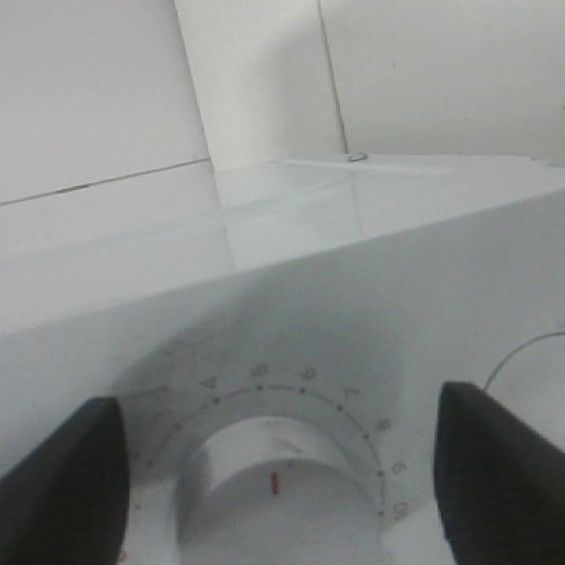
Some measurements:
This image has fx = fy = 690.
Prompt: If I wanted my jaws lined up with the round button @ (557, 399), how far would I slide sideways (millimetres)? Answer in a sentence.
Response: Measured sideways from the fingers, the position of the round button @ (557, 399) is 59 millimetres right.

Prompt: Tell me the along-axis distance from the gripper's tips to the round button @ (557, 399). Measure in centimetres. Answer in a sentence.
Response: Counting only the direction the gripper points, the round button @ (557, 399) is ahead of the jaw tips by 1.9 centimetres.

